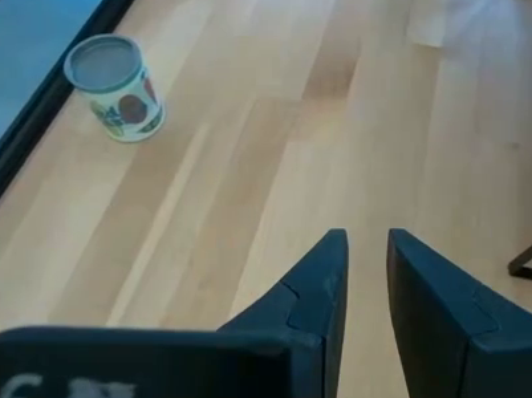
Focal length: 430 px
A grasp on the silver-topped can requires a jaw opening of about 6.0cm.
Along the camera's viewing axis, the silver-topped can is 37.9cm out.
The maximum extent of the silver-topped can is roughly 10.1cm.
